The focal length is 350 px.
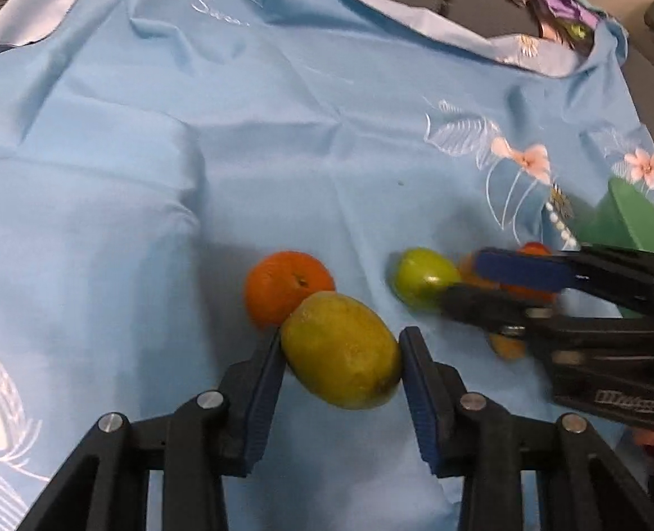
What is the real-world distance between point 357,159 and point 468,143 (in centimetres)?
12.1

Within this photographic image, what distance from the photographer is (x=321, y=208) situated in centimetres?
21.6

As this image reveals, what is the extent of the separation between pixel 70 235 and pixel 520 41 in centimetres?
70.8

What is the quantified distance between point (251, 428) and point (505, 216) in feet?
0.890

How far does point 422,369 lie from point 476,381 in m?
0.109

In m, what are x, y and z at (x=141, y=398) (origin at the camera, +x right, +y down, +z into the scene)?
(-0.078, 0.056, 0.122)

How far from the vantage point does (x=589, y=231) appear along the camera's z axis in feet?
0.817

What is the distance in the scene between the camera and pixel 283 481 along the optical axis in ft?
0.407

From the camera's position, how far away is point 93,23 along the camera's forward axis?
0.238 metres

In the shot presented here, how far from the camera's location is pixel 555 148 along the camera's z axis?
1.398ft

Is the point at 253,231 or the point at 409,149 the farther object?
the point at 409,149

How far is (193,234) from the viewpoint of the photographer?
14.5cm

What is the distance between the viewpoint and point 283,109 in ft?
0.684

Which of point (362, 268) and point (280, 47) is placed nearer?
point (362, 268)

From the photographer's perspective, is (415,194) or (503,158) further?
(503,158)

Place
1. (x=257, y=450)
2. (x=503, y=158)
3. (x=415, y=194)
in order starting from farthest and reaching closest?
(x=503, y=158)
(x=415, y=194)
(x=257, y=450)

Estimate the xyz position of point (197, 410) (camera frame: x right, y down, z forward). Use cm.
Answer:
(-3.2, 3.6, 7.5)

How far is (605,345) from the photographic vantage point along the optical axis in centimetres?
9.1

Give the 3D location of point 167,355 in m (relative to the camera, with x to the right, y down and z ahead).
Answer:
(-0.064, 0.036, 0.124)

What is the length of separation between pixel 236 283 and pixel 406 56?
0.424 meters

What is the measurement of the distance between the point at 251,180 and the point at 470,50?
1.666 ft

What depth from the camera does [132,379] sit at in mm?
124

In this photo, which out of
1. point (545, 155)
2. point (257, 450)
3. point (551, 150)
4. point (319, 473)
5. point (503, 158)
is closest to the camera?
point (257, 450)
